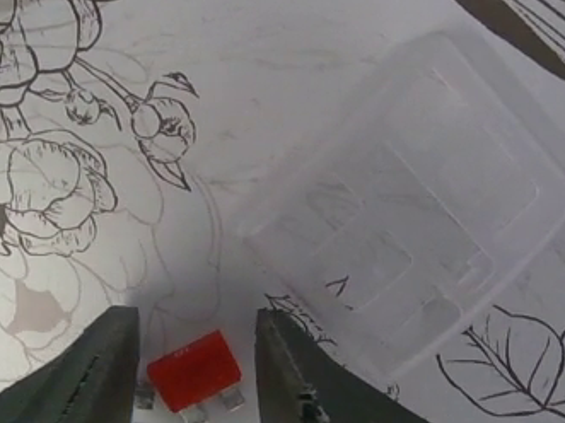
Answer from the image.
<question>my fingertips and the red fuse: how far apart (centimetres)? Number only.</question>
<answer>1.3</answer>
